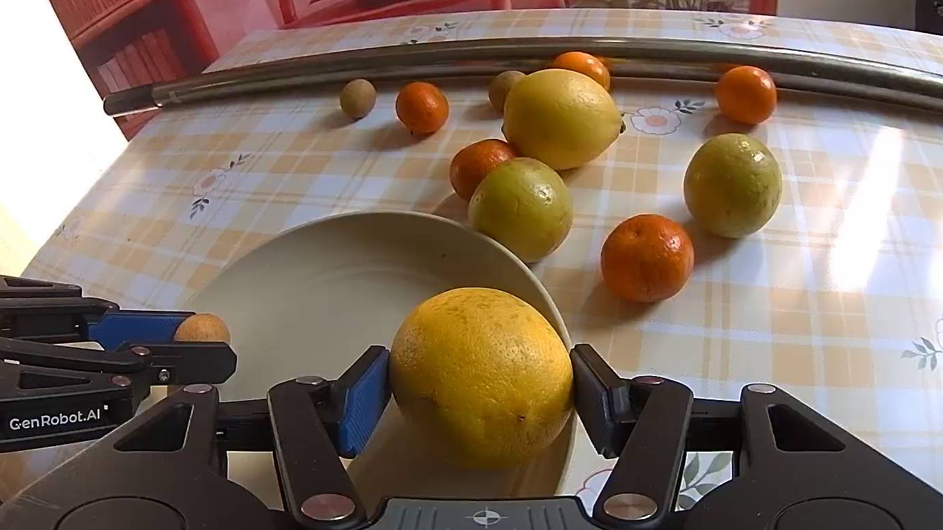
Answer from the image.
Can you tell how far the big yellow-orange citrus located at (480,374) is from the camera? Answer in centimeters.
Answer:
11.4 cm.
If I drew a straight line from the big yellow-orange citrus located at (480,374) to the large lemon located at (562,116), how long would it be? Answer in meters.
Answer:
0.169 m.
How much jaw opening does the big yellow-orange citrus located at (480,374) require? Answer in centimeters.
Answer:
4.2 cm.
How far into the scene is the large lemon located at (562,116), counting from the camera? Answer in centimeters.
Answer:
25.0 cm.
